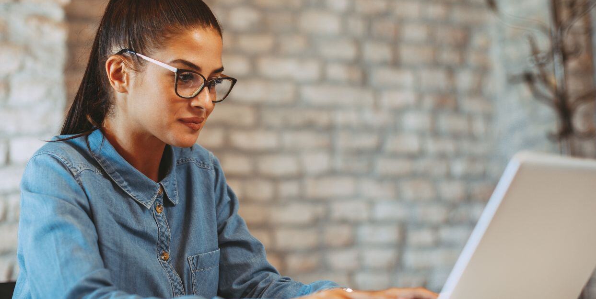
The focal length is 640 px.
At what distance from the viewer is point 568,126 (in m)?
3.13

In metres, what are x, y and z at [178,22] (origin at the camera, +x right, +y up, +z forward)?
(-0.26, 0.28, 1.40)

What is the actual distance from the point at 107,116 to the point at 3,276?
3.51 feet

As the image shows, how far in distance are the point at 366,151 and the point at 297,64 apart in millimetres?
563

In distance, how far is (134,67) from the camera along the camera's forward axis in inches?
55.2

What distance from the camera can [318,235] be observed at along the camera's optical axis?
10.1ft

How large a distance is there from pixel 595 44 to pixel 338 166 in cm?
157

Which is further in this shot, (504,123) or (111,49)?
(504,123)

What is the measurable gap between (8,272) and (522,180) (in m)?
1.98

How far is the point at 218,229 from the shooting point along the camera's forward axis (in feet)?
5.28

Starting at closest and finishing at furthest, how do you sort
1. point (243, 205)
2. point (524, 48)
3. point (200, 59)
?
point (200, 59) < point (243, 205) < point (524, 48)

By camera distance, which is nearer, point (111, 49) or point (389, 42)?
point (111, 49)

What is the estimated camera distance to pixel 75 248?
1036mm

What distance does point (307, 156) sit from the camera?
10.1 feet

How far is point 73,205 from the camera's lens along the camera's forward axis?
1136 mm

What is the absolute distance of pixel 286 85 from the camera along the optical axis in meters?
3.05

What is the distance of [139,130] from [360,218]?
1920 mm

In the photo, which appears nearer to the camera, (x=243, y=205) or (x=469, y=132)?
(x=243, y=205)

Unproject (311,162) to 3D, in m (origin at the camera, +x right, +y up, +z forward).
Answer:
(0.07, -0.07, 3.08)

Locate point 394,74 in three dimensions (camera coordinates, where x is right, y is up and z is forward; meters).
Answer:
(0.50, 0.39, 3.33)

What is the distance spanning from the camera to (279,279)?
153cm

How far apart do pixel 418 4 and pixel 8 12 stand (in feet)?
6.75

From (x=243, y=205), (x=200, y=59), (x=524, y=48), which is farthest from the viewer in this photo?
(x=524, y=48)
